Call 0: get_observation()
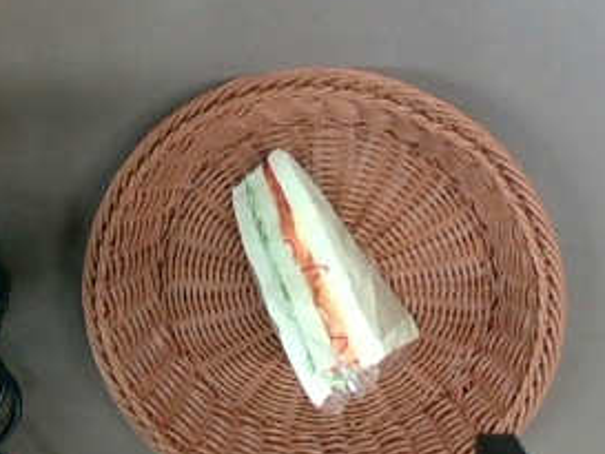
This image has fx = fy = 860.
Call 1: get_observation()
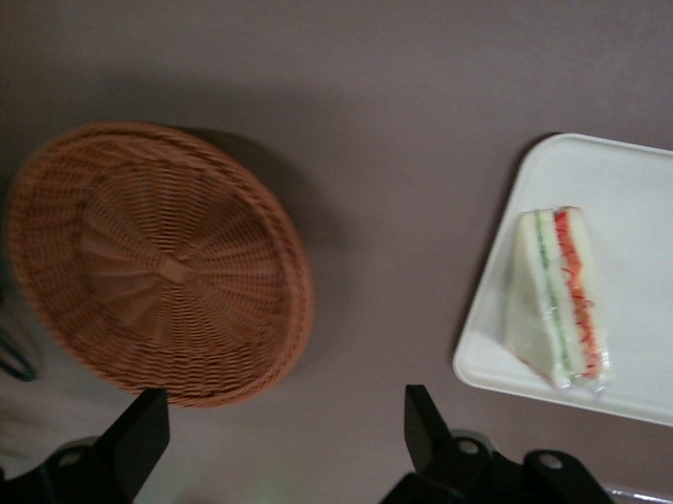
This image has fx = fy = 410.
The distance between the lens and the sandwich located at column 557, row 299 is 34.9 cm.
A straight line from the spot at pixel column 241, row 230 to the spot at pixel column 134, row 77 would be 16.1 cm long.
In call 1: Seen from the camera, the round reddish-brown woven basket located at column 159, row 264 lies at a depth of 41.0 cm.
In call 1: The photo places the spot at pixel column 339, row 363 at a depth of 45.8 cm.
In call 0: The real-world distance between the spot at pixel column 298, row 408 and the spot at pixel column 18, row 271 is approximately 21.3 cm.
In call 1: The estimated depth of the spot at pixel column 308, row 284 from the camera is 35.2 cm.
